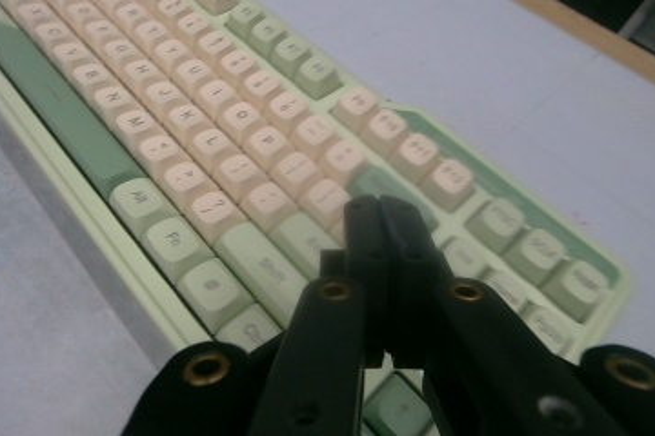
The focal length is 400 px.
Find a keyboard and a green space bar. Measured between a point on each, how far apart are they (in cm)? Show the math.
Keyboard: at (204, 135), depth ≈ 16.9 cm
Green space bar: at (108, 168), depth ≈ 15.5 cm
Difference across the image ≈ 3.7 cm
Depth difference = 16.9 - 15.5 = 1.4 cm
Distance = sqrt(difference across the image^2 + depth difference^2) = sqrt(3.7^2 + 1.4^2) = 4.0 cm
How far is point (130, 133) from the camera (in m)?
0.164
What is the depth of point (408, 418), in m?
0.121
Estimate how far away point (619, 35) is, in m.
1.304
